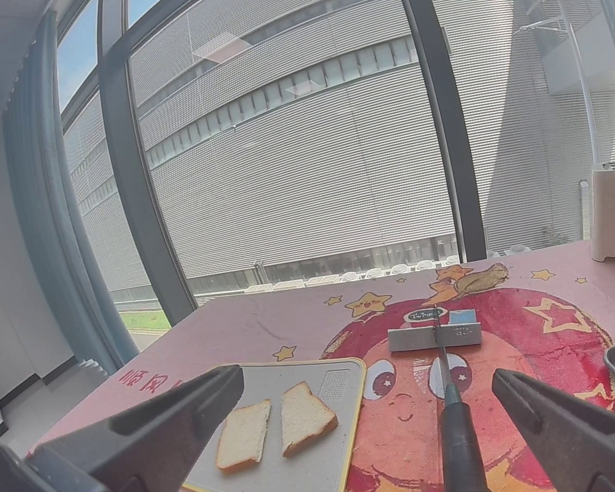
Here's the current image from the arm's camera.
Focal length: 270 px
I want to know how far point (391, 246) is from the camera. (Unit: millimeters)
966 mm

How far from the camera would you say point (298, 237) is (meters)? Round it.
1.11 m

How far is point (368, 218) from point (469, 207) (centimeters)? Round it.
38 cm

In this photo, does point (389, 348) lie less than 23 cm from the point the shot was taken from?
no

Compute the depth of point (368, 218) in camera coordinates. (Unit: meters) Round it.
0.96 m

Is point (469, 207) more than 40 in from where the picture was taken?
no

